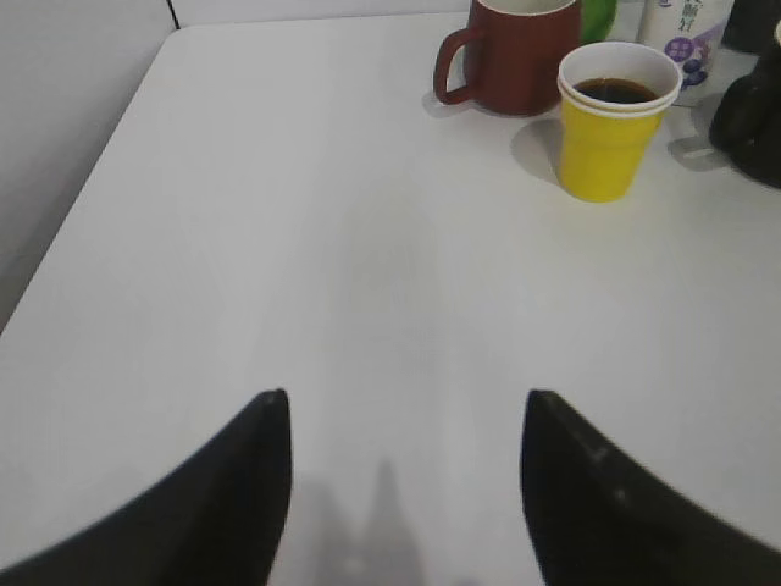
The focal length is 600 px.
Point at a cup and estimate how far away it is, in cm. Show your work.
Pixel: (608, 134)
Endpoints: (619, 43), (619, 197)
Apparent size = 197 - 43 = 154 px
Actual size: about 9.8 cm
Depth = focal length * actual size / apparent size = 600 * 9.8 / 154 = 38.2 cm
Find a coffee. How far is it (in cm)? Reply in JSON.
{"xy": [614, 90], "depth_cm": 38.6}
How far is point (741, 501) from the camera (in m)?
0.273
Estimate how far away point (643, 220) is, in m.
0.392
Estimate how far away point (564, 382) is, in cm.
31.8
